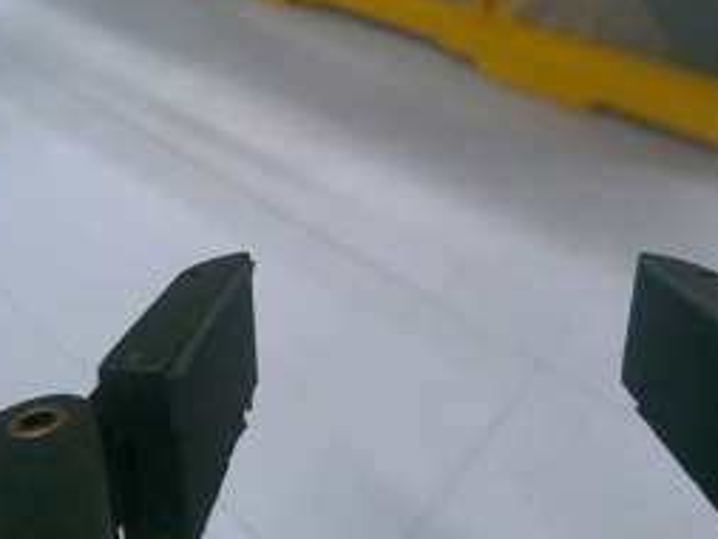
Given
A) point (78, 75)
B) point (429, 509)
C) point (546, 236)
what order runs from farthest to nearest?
point (78, 75), point (546, 236), point (429, 509)

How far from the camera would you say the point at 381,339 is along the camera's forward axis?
0.20m

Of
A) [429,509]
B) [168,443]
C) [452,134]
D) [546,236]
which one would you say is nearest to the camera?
[168,443]

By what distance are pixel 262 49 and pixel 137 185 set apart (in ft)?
0.36

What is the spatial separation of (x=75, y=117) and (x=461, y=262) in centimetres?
21.1

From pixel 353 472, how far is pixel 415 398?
0.03 m

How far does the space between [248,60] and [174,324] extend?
0.902ft

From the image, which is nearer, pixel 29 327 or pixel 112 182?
pixel 29 327

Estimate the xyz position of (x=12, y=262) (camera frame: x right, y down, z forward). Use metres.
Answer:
(-0.137, -0.003, 0.249)

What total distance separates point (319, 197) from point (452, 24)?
10.8cm

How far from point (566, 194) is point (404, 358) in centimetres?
9.6

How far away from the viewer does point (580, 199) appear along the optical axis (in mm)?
234

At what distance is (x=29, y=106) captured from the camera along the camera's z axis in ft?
1.06

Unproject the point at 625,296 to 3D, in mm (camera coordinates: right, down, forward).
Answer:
(90, 9, 203)

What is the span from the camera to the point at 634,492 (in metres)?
0.16

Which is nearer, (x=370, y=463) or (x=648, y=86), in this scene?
(x=370, y=463)

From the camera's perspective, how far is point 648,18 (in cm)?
23.3

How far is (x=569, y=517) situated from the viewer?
161 mm

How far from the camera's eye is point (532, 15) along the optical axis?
0.27 meters

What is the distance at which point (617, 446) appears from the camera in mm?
172

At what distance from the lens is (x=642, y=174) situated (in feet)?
0.78

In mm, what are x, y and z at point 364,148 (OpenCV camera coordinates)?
(3, -53, 269)

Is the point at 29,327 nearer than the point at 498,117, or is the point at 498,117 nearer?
the point at 29,327
